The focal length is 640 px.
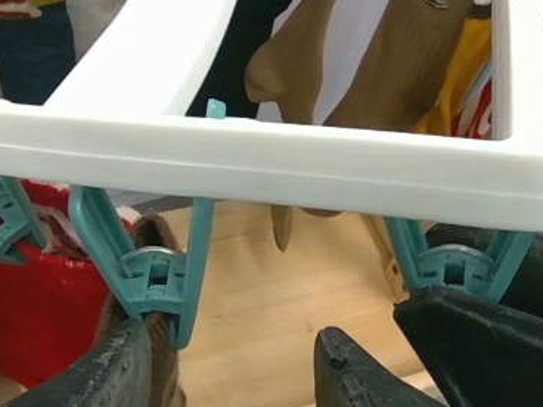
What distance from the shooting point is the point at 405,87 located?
455 millimetres

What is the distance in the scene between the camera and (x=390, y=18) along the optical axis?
1.474 ft

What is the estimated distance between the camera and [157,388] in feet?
0.48

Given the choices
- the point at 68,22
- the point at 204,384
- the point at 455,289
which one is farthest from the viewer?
the point at 204,384

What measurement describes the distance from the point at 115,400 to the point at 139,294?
0.116 feet

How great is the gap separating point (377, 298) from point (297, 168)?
0.57 metres

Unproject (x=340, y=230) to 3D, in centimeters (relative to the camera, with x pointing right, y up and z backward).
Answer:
(7.4, -3.1, -70.4)

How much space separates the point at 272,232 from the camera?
2.246 ft

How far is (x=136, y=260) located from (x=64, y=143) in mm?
34

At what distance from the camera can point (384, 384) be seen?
0.338 feet

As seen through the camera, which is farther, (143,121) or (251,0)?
(251,0)

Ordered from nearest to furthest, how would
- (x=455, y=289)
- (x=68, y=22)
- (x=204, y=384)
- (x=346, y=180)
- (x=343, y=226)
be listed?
(x=346, y=180)
(x=455, y=289)
(x=68, y=22)
(x=204, y=384)
(x=343, y=226)

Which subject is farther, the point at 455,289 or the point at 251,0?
the point at 251,0

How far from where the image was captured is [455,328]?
0.464 feet

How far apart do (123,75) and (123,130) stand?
0.04m

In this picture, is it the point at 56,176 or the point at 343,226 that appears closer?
the point at 56,176

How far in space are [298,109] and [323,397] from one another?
0.42 metres

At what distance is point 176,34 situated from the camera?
15.3 centimetres

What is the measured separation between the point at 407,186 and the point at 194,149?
0.04m

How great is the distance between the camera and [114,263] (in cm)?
13.5

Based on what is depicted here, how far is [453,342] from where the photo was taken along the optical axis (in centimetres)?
14.2

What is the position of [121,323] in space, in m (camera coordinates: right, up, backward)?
(-0.034, -0.027, -0.140)

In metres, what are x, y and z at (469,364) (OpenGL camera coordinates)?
(0.044, -0.036, -0.141)
